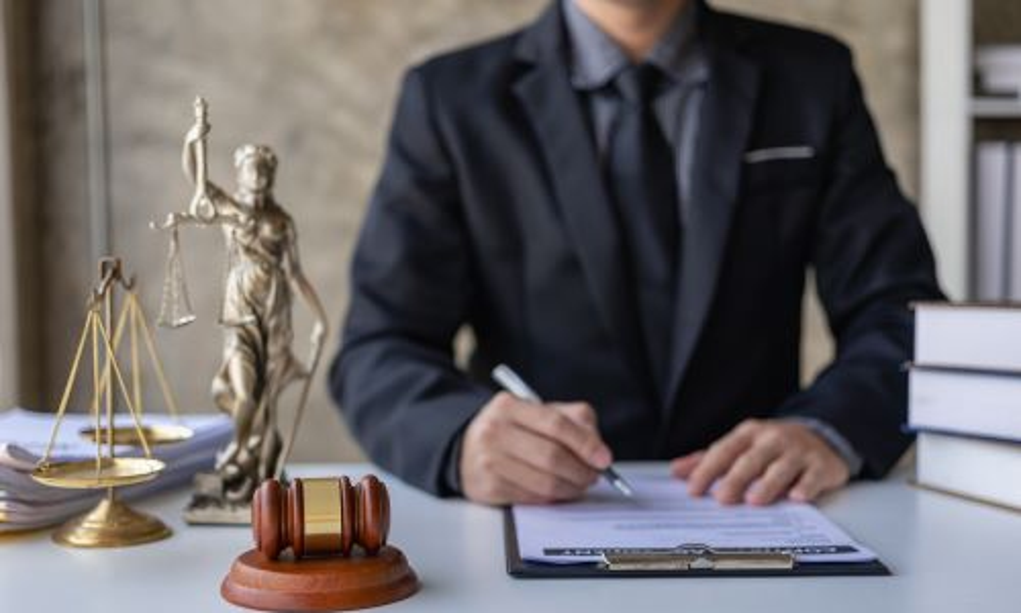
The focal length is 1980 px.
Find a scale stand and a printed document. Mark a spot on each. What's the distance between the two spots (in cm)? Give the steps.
Scale stand: at (105, 464), depth ≈ 120.0 cm
Printed document: at (676, 528), depth ≈ 124.7 cm
Difference across the image ≈ 35.4 cm
Depth difference = 124.7 - 120.0 = 4.7 cm
Total distance = sqrt(difference across the image^2 + depth difference^2) = sqrt(35.4^2 + 4.7^2) = 35.7 cm
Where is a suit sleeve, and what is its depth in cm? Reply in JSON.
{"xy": [409, 307], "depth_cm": 171.2}
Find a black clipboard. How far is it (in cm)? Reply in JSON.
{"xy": [640, 573], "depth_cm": 113.2}
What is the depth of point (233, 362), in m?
1.247
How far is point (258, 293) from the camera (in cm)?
124.0
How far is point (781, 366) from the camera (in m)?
1.900
